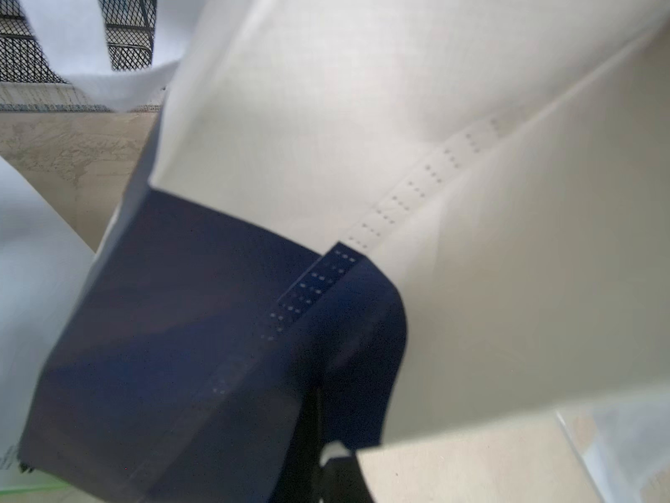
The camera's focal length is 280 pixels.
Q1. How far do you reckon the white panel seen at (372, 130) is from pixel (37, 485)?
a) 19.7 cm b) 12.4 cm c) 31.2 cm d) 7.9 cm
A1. a

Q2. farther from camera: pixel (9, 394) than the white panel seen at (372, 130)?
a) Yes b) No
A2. a

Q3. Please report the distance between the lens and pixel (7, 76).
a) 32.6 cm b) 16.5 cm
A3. a

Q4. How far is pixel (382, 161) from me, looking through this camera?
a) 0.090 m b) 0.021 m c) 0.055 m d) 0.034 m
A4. c

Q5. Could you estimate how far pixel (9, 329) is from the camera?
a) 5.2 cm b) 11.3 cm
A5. b

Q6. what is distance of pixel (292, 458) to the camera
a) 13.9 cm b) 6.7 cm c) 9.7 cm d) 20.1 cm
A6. b

